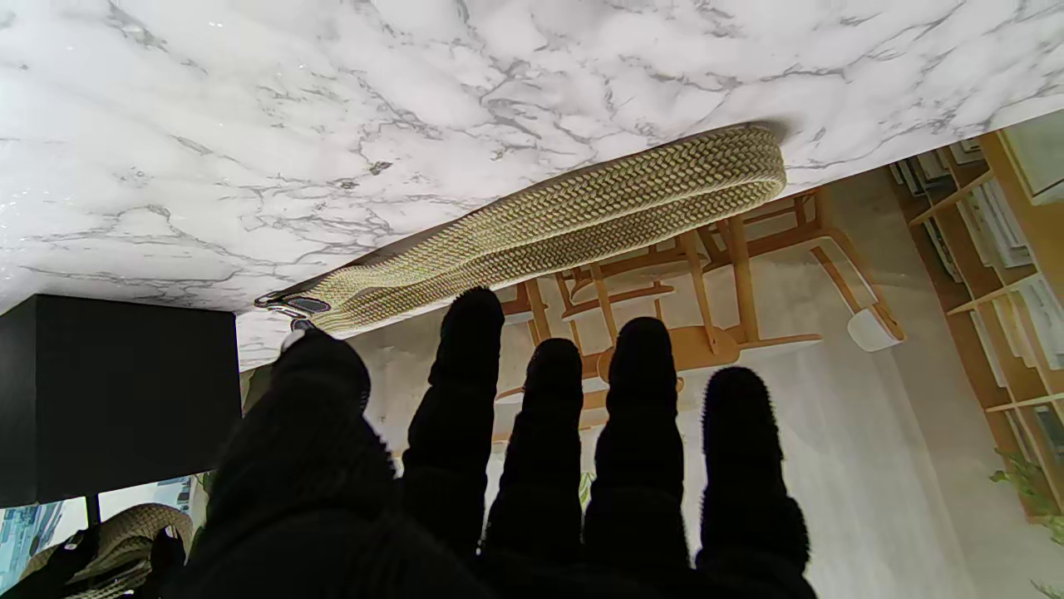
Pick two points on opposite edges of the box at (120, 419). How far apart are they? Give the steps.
Actual span ≈ 14.3 cm
Edge pixels: (120, 302), (120, 487)
Apparent span = 487 - 302 = 185 px
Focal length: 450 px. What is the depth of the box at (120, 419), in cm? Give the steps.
Depth = focal length · actual span / apparent span = 450 · 14.3 / 185 = 34.8 cm
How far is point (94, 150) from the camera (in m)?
0.188
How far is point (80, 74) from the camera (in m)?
0.151
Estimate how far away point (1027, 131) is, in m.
0.525
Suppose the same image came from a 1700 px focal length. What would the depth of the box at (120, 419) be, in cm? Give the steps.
Depth = focal length · actual span / apparent span = 1700 · 14.3 / 185 = 131.4 cm
